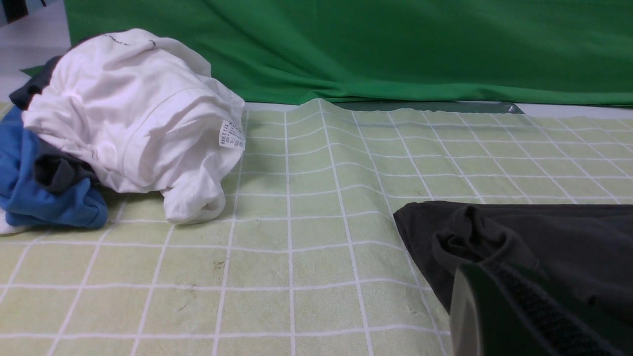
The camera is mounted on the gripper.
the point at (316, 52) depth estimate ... 24in.
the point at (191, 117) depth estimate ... 15in.
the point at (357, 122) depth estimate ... 22in.
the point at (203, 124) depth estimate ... 15in.
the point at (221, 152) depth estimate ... 16in.
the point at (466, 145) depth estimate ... 21in.
